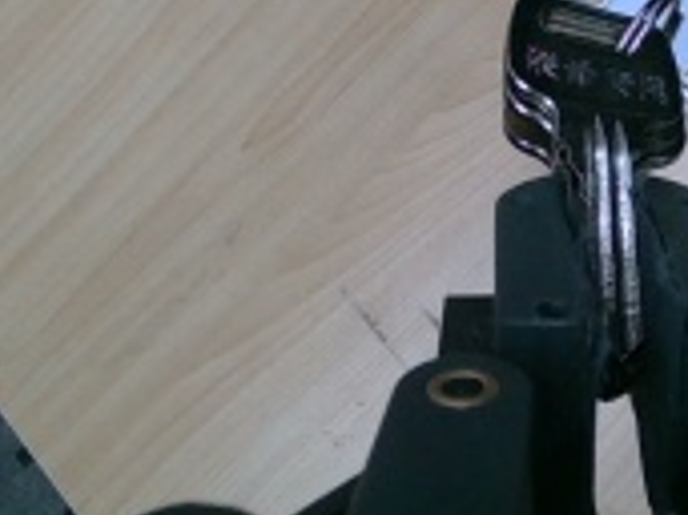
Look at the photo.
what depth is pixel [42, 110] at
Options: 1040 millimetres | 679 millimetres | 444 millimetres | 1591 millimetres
444 millimetres

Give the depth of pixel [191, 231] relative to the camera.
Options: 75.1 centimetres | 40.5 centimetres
40.5 centimetres

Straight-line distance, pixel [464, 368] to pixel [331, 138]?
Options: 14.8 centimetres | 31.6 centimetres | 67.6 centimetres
31.6 centimetres

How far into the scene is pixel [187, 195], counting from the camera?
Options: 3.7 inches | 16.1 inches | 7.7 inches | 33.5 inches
16.1 inches

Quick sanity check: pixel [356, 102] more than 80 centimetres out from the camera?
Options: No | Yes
No

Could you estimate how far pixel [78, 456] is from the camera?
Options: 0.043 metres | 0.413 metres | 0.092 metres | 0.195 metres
0.413 metres

